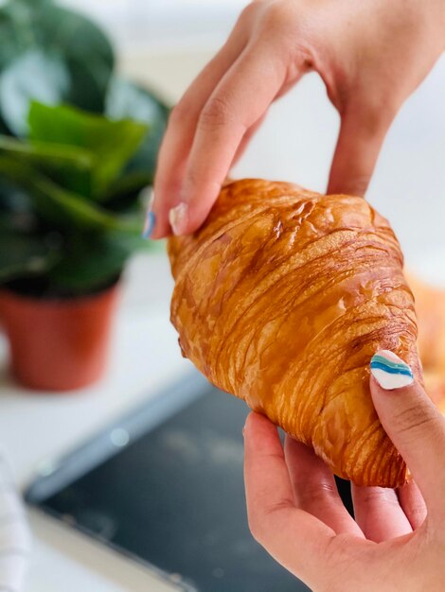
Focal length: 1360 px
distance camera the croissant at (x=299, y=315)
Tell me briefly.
It's 46.4 centimetres away.

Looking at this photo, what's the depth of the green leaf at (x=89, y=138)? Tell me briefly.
Looks like 74.4 centimetres.

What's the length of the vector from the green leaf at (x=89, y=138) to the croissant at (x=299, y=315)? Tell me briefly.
31.0 centimetres or so.

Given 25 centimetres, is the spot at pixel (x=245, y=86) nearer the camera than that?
no

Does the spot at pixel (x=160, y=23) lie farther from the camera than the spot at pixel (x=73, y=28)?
yes

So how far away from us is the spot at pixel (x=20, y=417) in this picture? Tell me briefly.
The camera is 78.0 centimetres from the spot at pixel (x=20, y=417).

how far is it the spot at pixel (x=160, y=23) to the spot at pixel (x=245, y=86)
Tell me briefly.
Around 48.6 centimetres.

